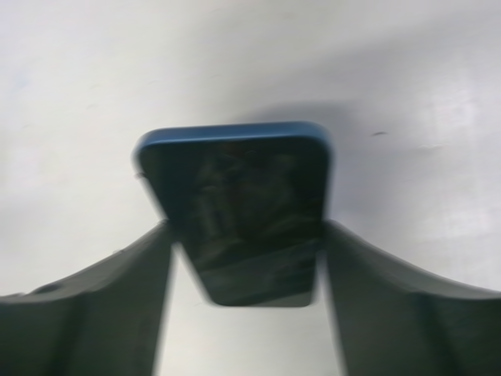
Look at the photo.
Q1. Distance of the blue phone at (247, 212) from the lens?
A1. 128 millimeters

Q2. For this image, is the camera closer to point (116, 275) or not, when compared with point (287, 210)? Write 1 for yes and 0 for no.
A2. 1

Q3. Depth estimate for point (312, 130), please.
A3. 104 millimeters

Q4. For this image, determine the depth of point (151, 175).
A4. 116 millimeters

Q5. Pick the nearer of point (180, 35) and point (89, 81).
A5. point (180, 35)

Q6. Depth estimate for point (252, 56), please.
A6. 183 millimeters

